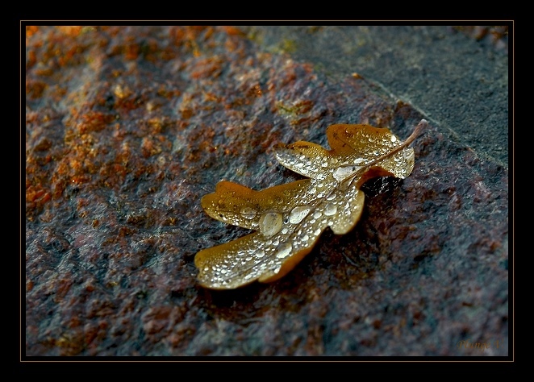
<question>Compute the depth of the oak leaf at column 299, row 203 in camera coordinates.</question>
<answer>7.6 in</answer>
